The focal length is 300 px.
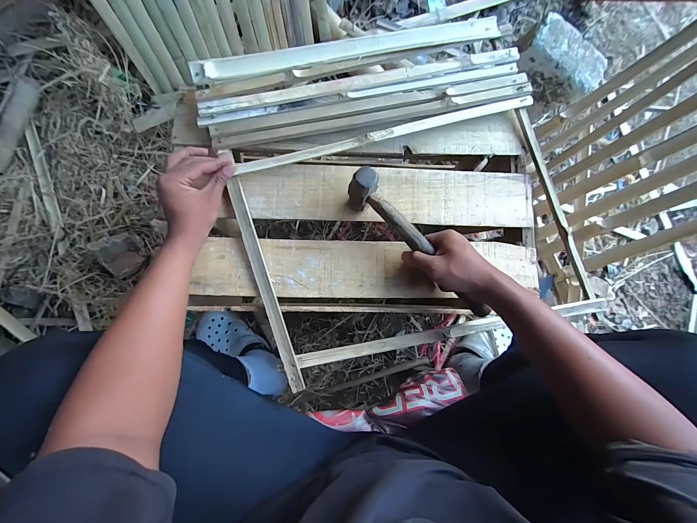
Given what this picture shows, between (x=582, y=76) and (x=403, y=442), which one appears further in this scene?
(x=582, y=76)

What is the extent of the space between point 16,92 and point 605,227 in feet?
4.66

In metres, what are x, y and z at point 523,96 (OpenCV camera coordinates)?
(0.291, -0.275, 0.498)

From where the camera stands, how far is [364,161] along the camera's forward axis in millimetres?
789

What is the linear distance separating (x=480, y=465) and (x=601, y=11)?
1.29m

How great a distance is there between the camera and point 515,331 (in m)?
0.38

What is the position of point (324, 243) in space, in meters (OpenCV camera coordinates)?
(-0.038, -0.028, 0.479)

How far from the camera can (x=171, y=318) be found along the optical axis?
0.36 m

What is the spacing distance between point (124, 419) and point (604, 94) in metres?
1.00

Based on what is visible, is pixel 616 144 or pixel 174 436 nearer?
pixel 174 436

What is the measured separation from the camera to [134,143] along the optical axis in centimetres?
77.6

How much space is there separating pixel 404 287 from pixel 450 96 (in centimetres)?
31.4

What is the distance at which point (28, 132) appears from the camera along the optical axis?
0.75 m

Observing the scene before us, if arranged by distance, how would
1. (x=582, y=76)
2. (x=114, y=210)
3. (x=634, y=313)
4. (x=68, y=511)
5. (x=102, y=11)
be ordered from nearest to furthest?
(x=68, y=511) → (x=102, y=11) → (x=582, y=76) → (x=114, y=210) → (x=634, y=313)

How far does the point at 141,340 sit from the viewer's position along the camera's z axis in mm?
326

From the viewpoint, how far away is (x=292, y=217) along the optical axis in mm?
478

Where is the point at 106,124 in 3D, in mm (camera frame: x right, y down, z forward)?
(-610, -344, 752)

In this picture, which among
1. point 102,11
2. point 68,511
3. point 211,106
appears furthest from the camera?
point 102,11

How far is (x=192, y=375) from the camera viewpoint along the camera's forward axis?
1.484 feet

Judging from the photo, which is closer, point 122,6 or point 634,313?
point 122,6

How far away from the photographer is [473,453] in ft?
1.55

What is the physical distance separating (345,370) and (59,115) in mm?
977

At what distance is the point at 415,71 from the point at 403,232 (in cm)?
27.1
